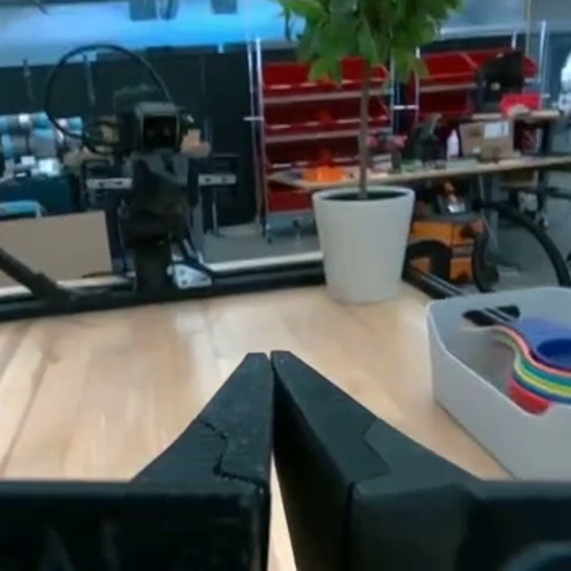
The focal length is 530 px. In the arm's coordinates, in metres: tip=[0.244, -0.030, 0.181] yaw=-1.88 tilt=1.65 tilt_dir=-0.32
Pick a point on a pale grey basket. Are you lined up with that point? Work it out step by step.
Pale grey basket: at (565, 444)
Where the gripper would land if lowered straight down: below the image
Offset right in the image ≈ 0.179 m
Offset up in the image ≈ 0.163 m
Image right, in the arm's axes = (cos(yaw), sin(yaw)) = (cos(-1.88), sin(-1.88)) = (-0.304, -0.953)
Image up, in the arm's axes = (-sin(yaw), cos(yaw)) = (0.953, -0.304)
Move = offset right × image right + offset up × image up = 0.179 × (-0.304, -0.953) + 0.163 × (0.953, -0.304) = (0.101, -0.220) m
Goal = tip + move = (0.244, -0.030) + (0.101, -0.220) = (0.345, -0.250) m
Length of the move = √(0.101² + (-0.220)²) = 0.242 m
Lined up (within 0.02 m)? 0.242 ≥ 0.02, so no
